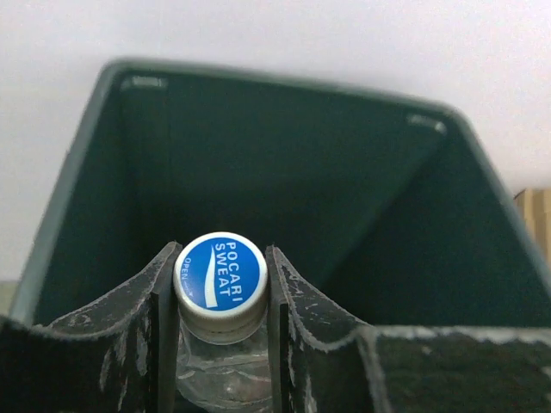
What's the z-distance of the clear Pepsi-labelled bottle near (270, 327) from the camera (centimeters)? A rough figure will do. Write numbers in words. Not in frame.
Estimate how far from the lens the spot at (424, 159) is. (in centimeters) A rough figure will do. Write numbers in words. Thirty-seven centimetres.
